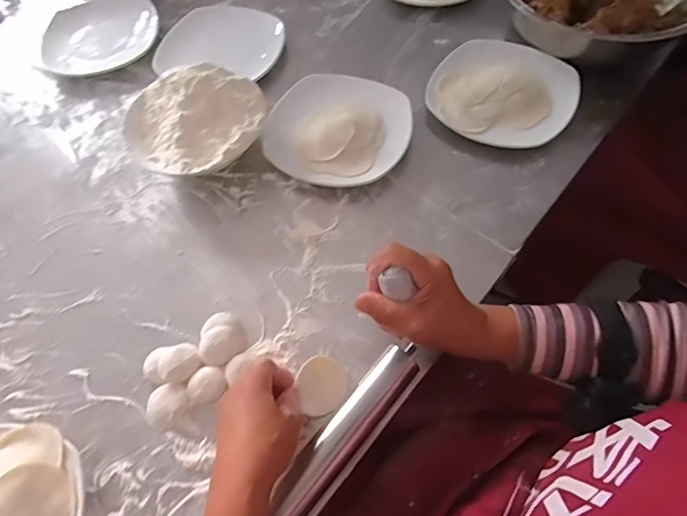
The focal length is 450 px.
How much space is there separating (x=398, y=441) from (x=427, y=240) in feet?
0.736

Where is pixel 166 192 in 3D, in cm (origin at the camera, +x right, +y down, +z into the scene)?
(-22.3, -8.3, 56.6)

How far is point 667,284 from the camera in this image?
2.163 feet

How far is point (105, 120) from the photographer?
0.635 metres

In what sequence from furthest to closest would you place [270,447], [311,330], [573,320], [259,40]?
[259,40] > [311,330] > [573,320] > [270,447]

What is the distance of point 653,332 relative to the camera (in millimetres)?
369

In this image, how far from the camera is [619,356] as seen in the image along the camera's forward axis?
37.1 centimetres

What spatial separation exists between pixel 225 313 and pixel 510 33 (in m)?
0.574

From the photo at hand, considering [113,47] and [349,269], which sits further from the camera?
[113,47]

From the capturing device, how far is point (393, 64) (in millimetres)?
662

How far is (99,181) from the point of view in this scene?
1.905ft

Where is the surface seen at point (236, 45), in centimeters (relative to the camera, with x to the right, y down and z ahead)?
(-15.5, -30.8, 65.5)

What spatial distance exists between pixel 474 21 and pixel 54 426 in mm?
763

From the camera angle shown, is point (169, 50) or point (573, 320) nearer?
point (573, 320)

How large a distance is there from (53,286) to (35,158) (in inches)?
8.23

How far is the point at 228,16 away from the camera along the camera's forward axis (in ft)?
2.258

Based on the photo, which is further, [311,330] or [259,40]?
[259,40]

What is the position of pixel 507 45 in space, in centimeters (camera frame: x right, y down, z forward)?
(23.9, -30.9, 65.4)

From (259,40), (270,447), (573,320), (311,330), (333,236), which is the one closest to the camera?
(270,447)

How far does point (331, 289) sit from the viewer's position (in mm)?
490

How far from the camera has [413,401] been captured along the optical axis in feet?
1.667

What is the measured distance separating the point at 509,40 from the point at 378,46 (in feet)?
0.631

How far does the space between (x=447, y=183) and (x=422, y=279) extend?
22.0 centimetres
